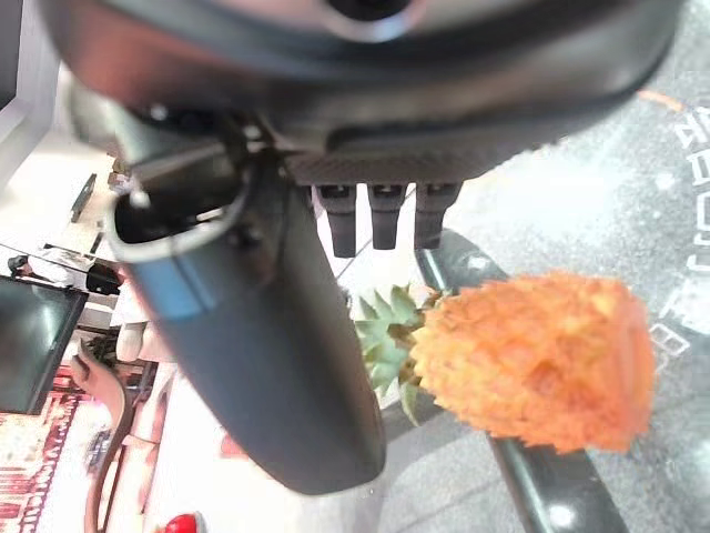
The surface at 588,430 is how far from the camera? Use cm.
11.6 centimeters
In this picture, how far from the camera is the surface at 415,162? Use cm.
6.3 centimeters
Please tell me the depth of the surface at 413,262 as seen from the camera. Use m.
0.330 meters
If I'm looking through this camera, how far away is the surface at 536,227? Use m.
0.235 meters
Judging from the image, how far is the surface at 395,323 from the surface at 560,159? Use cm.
16.5 centimeters
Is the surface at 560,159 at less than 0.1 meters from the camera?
no
